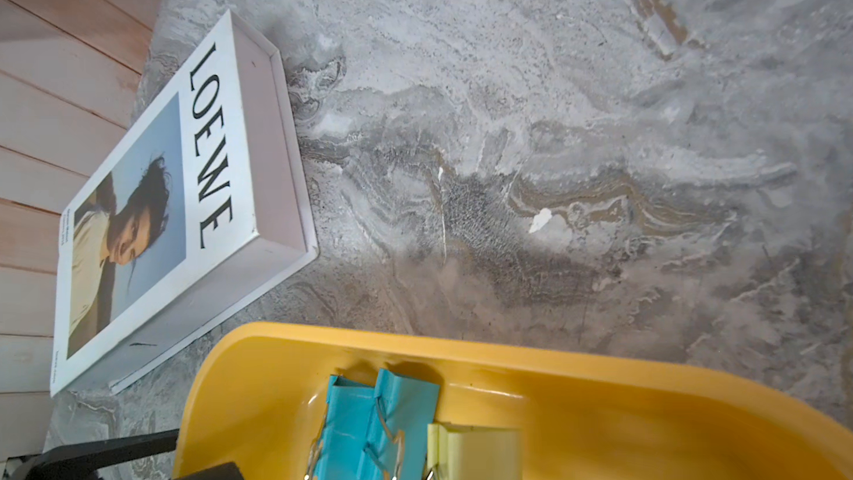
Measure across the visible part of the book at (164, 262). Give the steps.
Actual span ≈ 27.7 cm
Edges: (60, 390), (290, 109)
Span in pixels = √((290 - 60)² + (390 - 109)²) = 363 px
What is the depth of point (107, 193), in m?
0.33
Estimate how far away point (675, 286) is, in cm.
14.8
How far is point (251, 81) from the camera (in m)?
0.26
